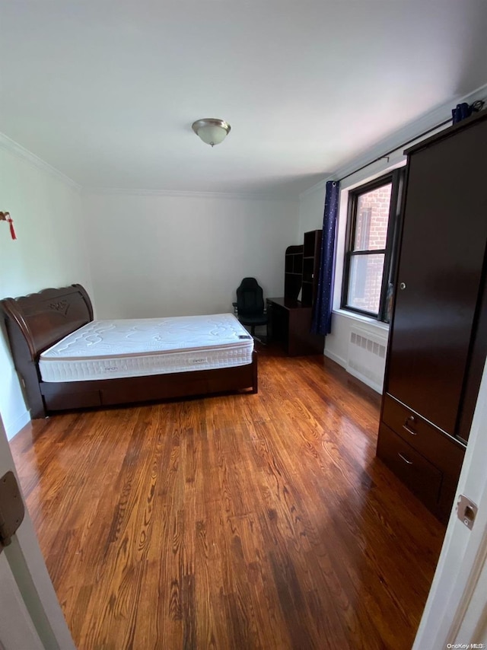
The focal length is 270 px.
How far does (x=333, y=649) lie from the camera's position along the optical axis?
38.9 inches

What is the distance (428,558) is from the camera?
1282mm

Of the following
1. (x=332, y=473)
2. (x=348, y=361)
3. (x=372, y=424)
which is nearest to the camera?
(x=332, y=473)

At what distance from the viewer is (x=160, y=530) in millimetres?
1422

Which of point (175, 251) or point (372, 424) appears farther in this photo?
point (175, 251)

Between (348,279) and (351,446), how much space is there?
225 cm

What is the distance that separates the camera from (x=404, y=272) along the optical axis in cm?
160

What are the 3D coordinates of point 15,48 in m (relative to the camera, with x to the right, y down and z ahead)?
(-1.14, -1.38, 1.34)

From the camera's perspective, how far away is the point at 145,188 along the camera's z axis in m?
3.92

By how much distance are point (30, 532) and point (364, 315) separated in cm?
334

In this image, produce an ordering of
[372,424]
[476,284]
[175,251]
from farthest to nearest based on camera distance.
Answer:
[175,251], [372,424], [476,284]

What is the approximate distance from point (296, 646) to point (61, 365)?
2.39 metres

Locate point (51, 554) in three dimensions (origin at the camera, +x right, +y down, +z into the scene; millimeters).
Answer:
(-933, 1114, 1300)

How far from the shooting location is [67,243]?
3404mm

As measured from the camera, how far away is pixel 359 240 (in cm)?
335

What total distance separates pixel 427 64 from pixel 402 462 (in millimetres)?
2327

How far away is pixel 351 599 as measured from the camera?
1133 mm

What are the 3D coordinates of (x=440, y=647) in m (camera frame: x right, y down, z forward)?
(0.42, 0.69, 0.57)

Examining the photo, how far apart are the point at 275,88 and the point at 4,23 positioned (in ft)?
4.47

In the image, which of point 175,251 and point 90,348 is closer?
point 90,348

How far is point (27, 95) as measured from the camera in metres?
1.72

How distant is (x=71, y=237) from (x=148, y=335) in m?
1.86

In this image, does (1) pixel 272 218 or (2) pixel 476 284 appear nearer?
(2) pixel 476 284
